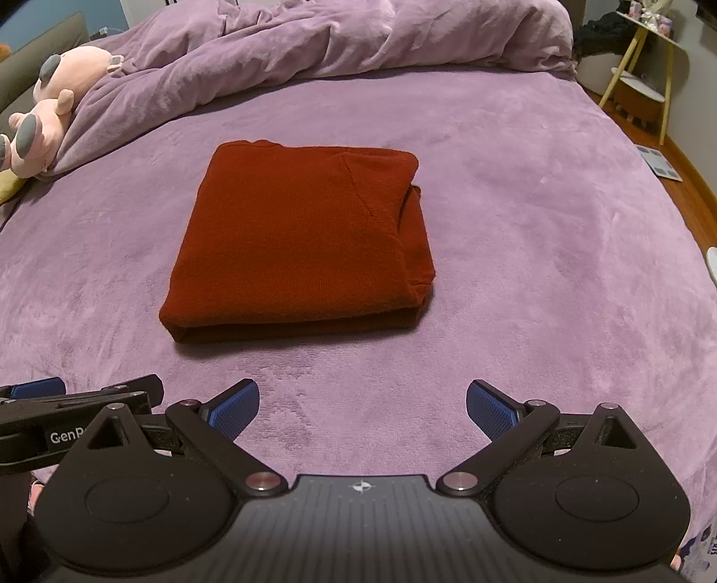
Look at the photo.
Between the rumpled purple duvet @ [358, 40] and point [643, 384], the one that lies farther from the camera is the rumpled purple duvet @ [358, 40].
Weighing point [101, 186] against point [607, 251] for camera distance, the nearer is point [607, 251].
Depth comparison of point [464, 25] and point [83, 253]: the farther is point [464, 25].
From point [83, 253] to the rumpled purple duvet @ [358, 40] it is 60.7 cm.
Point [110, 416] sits 7.1 cm from the camera.
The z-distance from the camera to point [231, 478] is 5.7 cm.
